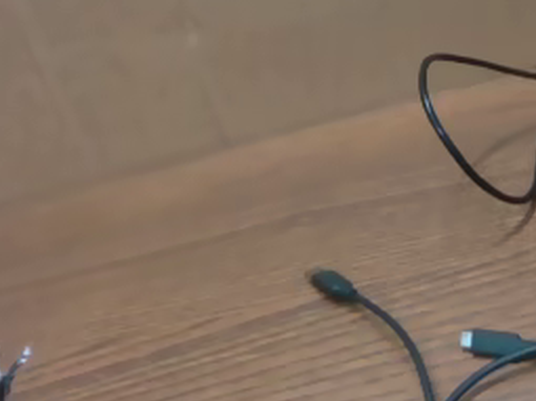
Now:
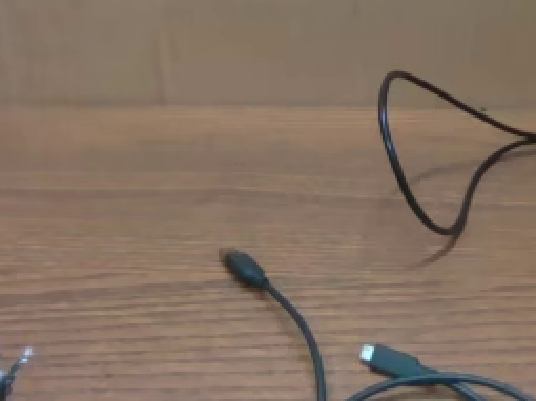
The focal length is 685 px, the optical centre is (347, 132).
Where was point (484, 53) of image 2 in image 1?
[523, 12]
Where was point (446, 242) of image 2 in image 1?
[526, 210]
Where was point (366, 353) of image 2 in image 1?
[466, 340]
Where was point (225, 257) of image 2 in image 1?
[312, 278]
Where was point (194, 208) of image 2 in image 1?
[275, 239]
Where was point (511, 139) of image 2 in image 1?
out of view
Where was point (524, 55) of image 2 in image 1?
out of view
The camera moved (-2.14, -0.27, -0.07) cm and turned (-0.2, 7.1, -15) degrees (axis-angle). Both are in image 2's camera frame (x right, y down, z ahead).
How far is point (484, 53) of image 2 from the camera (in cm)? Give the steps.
Same point in image 1: (523, 12)
Lens distortion: small
Corrected for the turn = (523, 12) rotated by (0.2, -7.1, 15) degrees = (460, 50)
Shift in x = 460 - 484 = -24 px
Pixels from centre = 460 - 347 = 113 px
Depth = (focal length * move right - pixels from centre * move ahead) / shift = (685 * (-2.14) - 113 * (-0.07)) / (-24) = (-1465.9 - (-7.91)) / (-24) = -1457.99 / (-24) = 60.7 cm
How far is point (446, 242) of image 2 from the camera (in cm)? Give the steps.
Same point in image 1: (526, 210)
Lens distortion: small
Corrected for the turn = (526, 210) rotated by (0.2, -7.1, 15) degrees = (413, 238)
Shift in x = 413 - 446 = -33 px
Pixels from centre = 413 - 347 = 66 px
Depth = (focal length * move right - pixels from centre * move ahead) / shift = (685 * (-2.14) - 66 * (-0.07)) / (-33) = (-1465.9 - (-4.62)) / (-33) = -1461.28 / (-33) = 44.3 cm
